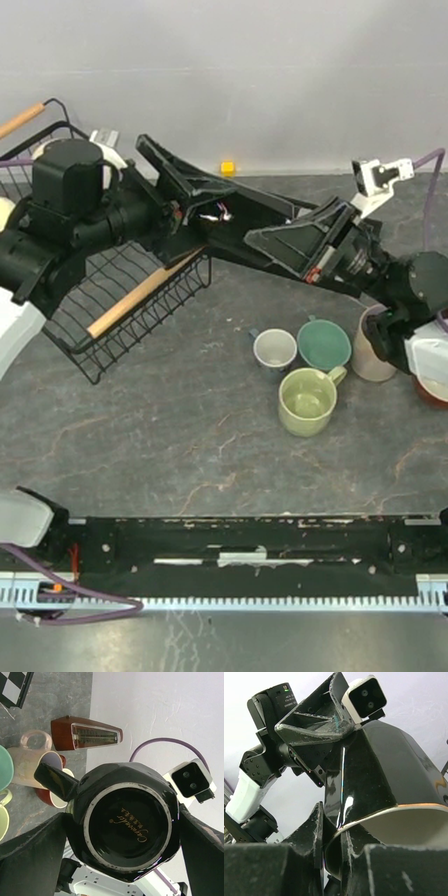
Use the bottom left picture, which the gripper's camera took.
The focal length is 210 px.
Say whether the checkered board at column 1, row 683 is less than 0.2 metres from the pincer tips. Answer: no
